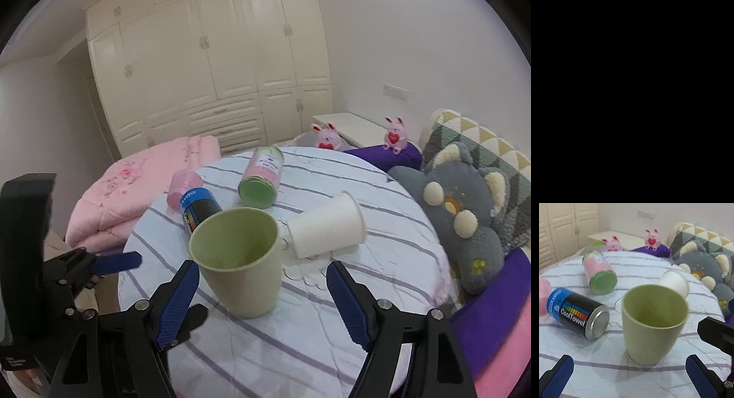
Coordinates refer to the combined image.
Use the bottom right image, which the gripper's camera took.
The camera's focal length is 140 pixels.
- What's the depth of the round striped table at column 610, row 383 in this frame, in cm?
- I'd estimate 17.8 centimeters.
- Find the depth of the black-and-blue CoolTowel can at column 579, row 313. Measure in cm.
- 19.5 centimeters from the camera.
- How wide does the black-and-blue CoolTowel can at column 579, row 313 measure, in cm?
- It's about 5.7 centimeters across.
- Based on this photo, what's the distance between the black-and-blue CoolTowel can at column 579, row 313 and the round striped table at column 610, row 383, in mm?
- ~114 millimeters
